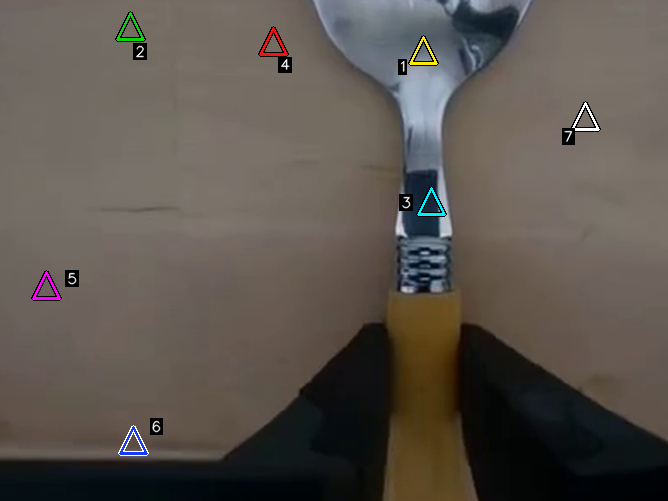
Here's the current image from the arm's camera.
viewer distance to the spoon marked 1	0.091 metres
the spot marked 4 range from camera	0.101 metres
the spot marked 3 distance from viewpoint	0.094 metres
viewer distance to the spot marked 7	0.095 metres
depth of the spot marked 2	0.104 metres
